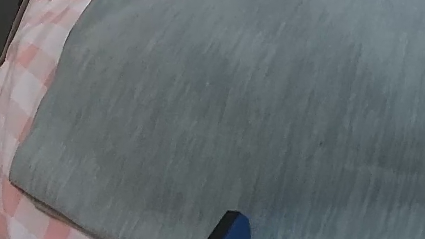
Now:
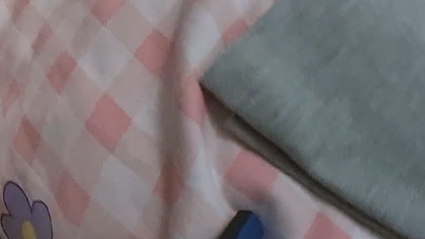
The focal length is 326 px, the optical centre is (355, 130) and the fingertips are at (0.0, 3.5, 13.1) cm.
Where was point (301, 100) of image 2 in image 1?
[61, 170]
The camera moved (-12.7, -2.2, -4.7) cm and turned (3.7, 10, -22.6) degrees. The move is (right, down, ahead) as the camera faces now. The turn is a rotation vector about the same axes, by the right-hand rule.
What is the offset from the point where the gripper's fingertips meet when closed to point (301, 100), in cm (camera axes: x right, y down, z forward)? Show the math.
Same point in image 1: (61, 170)
Lens distortion: too large to triangulate
Depth ≈ 12.5 cm
Right of the camera = (x − centre x) × depth ÷ focal length = (301 − 355) × 12.5 ÷ 326 = -2.1 cm
Down from the camera = (y − centre y) × depth ÷ focal length = (100 − 130) × 12.5 ÷ 326 = -1.2 cm
From the fingertips = (right, down, depth) − fingertips = (-2.1, -1.2, 12.5) − (0.0, 3.5, 13.1) = (-2.1, -4.7, -0.6) cm
If I closed now, would that point be between the fingertips? no
